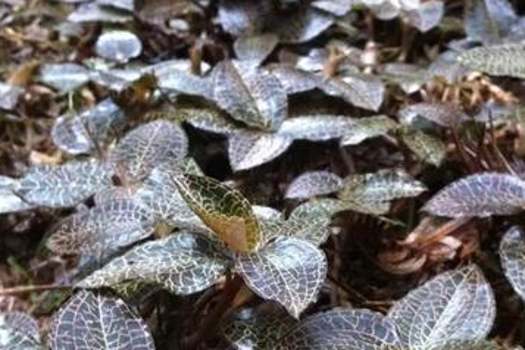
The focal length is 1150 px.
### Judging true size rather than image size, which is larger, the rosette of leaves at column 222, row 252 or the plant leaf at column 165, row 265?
rosette of leaves

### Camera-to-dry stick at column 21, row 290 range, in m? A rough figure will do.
0.42

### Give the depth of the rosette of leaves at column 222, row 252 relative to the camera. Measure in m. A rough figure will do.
0.36

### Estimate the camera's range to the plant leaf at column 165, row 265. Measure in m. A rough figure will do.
0.35

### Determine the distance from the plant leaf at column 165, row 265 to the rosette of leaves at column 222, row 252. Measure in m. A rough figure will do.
0.02

